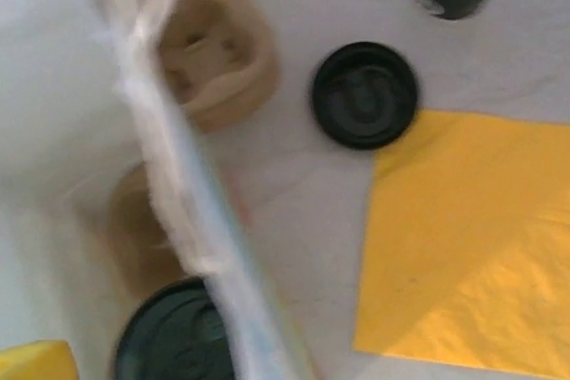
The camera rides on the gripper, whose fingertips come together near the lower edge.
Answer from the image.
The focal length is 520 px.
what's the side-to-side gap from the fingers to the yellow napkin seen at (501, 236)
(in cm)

right by 14 cm

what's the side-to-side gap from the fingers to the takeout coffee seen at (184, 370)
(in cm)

left by 7 cm

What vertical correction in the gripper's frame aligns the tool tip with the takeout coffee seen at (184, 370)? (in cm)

down by 12 cm

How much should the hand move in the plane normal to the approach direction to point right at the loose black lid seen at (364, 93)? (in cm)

right by 3 cm / down by 6 cm

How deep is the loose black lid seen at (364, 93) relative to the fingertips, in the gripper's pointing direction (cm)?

35 cm

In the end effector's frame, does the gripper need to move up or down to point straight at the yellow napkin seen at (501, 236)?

down

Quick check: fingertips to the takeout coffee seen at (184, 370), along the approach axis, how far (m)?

0.11 m

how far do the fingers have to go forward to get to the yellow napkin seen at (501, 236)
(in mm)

270 mm

